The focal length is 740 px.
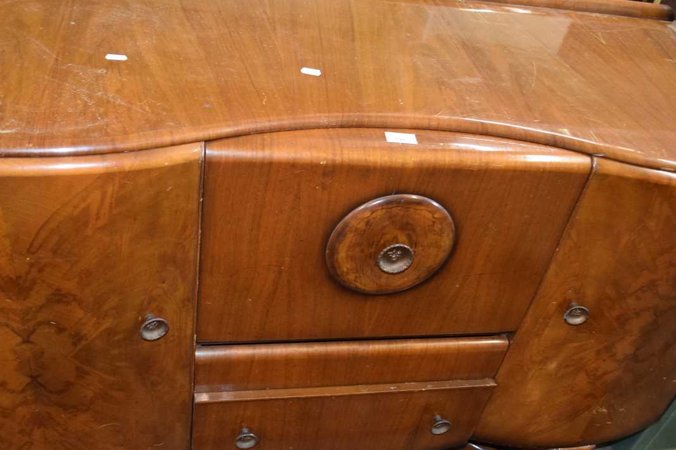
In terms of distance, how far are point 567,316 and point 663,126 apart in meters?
0.30

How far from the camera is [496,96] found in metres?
1.00

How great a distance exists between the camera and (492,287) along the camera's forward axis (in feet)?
3.41

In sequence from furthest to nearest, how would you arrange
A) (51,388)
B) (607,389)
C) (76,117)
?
(607,389) → (51,388) → (76,117)

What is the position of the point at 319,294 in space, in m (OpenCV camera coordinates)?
(-0.03, 0.09, 0.99)

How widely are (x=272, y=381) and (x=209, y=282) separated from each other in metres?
0.22

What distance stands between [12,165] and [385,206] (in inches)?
16.4

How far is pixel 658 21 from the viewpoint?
1358 mm

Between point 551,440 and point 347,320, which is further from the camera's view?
point 551,440

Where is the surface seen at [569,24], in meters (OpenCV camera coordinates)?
(0.39, -0.34, 1.26)

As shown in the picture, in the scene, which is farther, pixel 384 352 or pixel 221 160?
pixel 384 352

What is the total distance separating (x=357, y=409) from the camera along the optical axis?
1.15m

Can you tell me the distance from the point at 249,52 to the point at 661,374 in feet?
2.89

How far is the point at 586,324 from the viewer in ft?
3.70

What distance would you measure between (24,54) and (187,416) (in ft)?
1.81

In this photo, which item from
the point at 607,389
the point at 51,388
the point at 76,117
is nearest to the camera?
the point at 76,117

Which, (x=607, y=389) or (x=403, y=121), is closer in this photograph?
(x=403, y=121)

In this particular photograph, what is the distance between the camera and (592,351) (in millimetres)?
1177

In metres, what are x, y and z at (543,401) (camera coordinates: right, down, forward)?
(0.35, 0.30, 1.24)

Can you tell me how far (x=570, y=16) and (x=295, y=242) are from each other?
2.30 ft

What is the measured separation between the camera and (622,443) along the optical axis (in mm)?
1570

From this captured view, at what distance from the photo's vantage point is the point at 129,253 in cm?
87

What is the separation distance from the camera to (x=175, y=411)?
3.54ft
